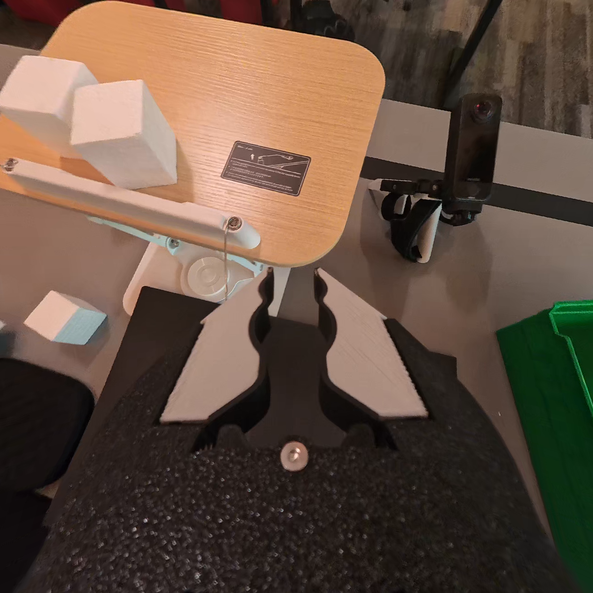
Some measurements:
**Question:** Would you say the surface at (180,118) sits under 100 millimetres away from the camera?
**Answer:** No

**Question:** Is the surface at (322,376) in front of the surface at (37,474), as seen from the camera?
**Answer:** Yes

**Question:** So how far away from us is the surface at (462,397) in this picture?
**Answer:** 68 millimetres

